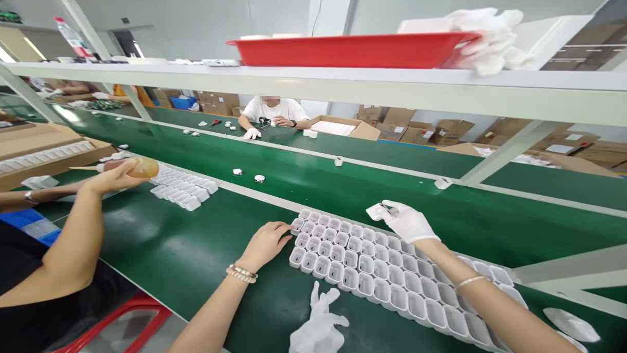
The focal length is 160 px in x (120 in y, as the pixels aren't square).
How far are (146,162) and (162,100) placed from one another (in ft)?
23.244

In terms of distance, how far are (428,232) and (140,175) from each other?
67.4cm

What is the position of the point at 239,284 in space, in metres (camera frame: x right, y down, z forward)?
(-0.133, 0.255, 0.276)

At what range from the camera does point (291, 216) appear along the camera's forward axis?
0.501 m

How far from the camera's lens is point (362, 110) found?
2788 millimetres

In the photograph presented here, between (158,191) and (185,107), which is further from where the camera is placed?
(185,107)

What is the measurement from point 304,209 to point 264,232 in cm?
15.3

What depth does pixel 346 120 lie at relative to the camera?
1.610 m

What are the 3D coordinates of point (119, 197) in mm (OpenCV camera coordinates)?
(-694, 99, 487)

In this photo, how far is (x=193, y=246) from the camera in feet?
1.550

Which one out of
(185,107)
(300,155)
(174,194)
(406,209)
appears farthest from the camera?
(185,107)

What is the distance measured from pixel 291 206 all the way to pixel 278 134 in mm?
801

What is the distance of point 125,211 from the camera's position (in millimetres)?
478

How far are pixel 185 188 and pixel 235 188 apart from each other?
0.165 meters

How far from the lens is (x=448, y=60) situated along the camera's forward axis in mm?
270

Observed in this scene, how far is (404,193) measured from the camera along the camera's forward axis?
2.382 feet

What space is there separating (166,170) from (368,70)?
0.758 meters

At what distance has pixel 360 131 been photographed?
4.483 ft

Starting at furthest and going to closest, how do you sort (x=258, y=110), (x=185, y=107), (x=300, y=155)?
(x=185, y=107) > (x=258, y=110) > (x=300, y=155)

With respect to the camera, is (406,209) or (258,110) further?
(258,110)

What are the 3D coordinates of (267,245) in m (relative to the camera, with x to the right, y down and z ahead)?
(-0.095, 0.187, 0.328)

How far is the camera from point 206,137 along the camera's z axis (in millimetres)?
989

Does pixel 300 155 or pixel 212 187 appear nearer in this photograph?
pixel 212 187
